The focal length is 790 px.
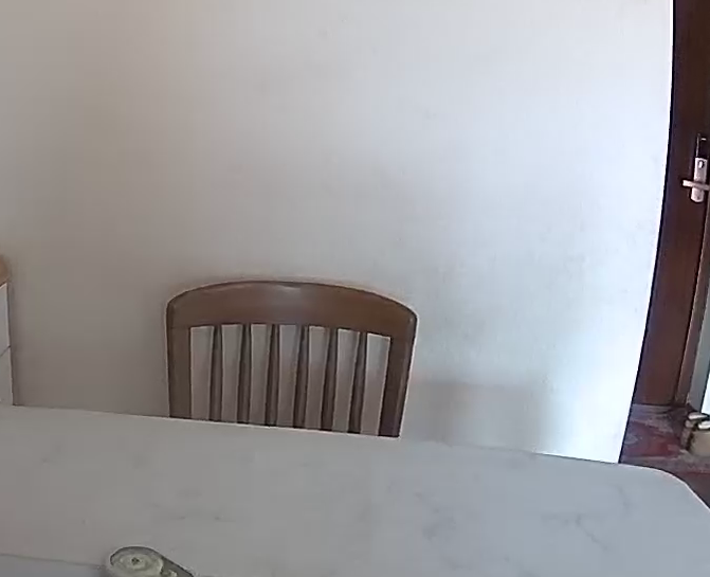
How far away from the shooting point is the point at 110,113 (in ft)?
4.51

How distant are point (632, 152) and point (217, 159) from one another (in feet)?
2.62

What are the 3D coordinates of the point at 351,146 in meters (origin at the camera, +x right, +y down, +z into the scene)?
(0.001, -0.260, 1.435)

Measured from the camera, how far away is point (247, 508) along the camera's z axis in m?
0.66

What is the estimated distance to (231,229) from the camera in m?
1.44

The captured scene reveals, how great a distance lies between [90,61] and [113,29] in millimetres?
75

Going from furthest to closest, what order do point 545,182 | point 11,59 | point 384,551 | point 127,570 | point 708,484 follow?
point 708,484 > point 545,182 > point 11,59 > point 384,551 > point 127,570

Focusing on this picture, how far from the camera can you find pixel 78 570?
53.1 centimetres

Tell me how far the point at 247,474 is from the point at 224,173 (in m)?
0.81

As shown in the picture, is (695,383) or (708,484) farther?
(695,383)

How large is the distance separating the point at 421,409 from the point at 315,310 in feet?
1.05

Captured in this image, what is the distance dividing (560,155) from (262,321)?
0.65m

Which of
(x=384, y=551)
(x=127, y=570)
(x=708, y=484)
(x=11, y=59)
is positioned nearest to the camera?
(x=127, y=570)

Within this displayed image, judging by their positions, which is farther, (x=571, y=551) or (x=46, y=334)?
(x=46, y=334)

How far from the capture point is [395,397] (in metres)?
1.42

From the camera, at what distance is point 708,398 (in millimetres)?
3093

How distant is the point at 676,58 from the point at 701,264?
0.84 m

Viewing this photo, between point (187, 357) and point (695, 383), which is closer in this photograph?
point (187, 357)

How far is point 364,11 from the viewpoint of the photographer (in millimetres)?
1388

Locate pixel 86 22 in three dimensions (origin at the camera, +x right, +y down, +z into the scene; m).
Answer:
(-0.461, -0.504, 1.335)

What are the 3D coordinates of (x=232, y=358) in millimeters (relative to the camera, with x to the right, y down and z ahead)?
(-223, 126, 1417)

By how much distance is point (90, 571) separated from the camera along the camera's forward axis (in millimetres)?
533

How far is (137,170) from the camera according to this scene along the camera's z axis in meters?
1.40
